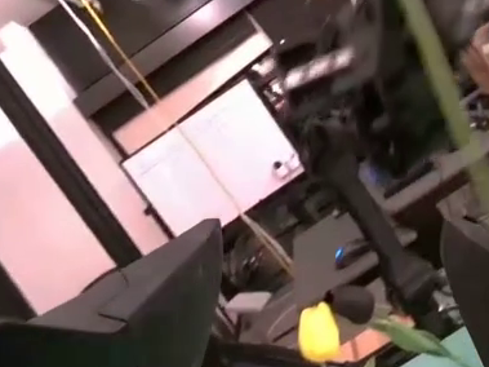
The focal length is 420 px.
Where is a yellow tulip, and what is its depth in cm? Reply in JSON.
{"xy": [318, 331], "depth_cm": 36.9}
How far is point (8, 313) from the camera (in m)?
2.205
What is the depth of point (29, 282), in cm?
245.5
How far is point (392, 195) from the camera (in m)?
1.124
